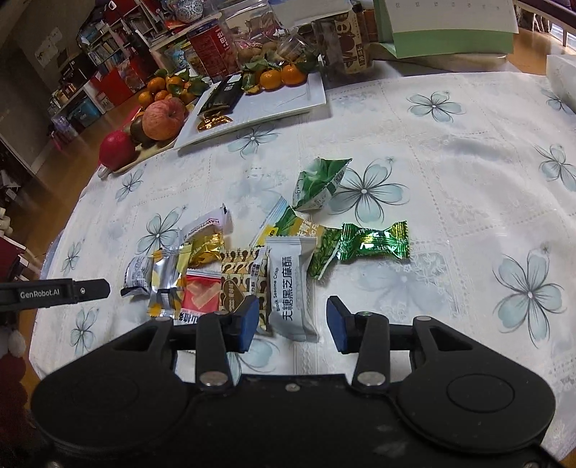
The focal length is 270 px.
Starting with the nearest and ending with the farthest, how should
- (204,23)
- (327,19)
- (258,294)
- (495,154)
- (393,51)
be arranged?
(258,294)
(495,154)
(327,19)
(393,51)
(204,23)

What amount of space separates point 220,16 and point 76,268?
1.824ft

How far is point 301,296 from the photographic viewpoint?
18.8 centimetres

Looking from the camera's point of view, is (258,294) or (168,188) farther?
(168,188)

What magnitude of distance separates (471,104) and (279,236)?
1.036ft

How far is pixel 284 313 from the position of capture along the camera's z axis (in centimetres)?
18.7

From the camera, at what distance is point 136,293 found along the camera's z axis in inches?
10.05

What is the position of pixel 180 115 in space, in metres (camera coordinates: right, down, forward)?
(-0.210, -0.224, 0.426)

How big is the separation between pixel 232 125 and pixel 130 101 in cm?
255.1

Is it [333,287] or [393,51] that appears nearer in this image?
[333,287]

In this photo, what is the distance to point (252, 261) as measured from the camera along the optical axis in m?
0.205

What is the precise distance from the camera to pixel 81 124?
2.316m

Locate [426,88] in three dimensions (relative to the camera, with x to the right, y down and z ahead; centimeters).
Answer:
(19.1, -21.5, 31.4)

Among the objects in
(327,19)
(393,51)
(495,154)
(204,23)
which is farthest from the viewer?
(204,23)

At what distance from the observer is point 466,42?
281 mm

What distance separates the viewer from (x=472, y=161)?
0.750 feet

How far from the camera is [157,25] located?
1750 mm

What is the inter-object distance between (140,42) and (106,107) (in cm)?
91.1

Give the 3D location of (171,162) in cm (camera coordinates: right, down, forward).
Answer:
(-19.7, -11.9, 38.9)

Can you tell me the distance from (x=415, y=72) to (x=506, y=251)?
33.0 cm

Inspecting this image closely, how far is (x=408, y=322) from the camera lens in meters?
0.177

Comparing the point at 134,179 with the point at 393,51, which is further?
the point at 134,179

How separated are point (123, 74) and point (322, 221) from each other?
2.891 m
